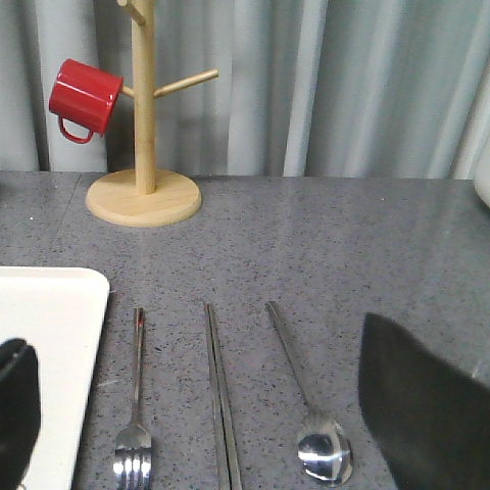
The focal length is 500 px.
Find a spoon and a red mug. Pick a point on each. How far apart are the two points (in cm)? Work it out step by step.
Spoon: at (324, 444), depth ~ 34.9 cm
Red mug: at (86, 92), depth ~ 56.6 cm
Offset across the image ~ 36.9 cm
Depth offset = 56.6 - 34.9 = 21.7 cm
Total distance = sqrt(offset across the image**2 + depth offset**2) = sqrt(36.9**2 + 21.7**2) = 42.8 cm
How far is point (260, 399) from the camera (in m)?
0.383
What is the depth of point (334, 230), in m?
0.608
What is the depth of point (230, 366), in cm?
41.1
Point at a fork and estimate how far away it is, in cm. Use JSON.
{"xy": [131, 467], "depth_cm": 32.9}
